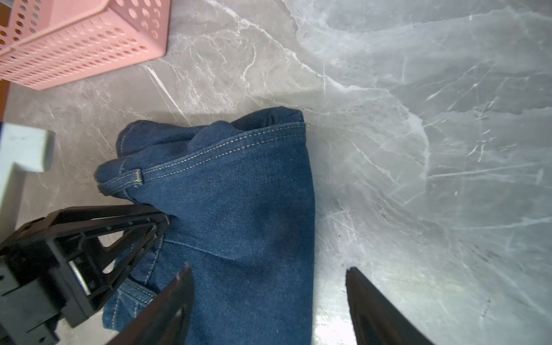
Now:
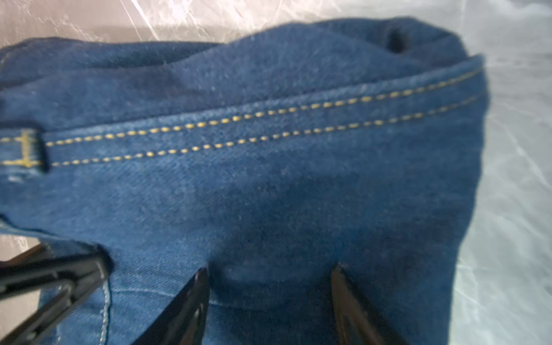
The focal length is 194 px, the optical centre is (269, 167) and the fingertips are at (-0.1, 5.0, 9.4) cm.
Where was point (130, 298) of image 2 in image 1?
[170, 247]
